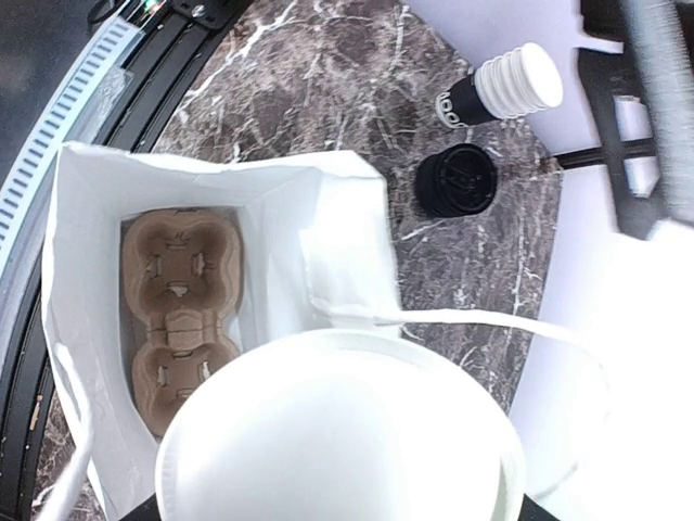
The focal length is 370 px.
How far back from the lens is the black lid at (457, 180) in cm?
About 43.9 cm
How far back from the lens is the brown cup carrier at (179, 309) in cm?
About 29.5 cm
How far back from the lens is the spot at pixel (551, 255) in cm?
About 68.8 cm
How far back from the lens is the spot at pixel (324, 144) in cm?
About 42.9 cm
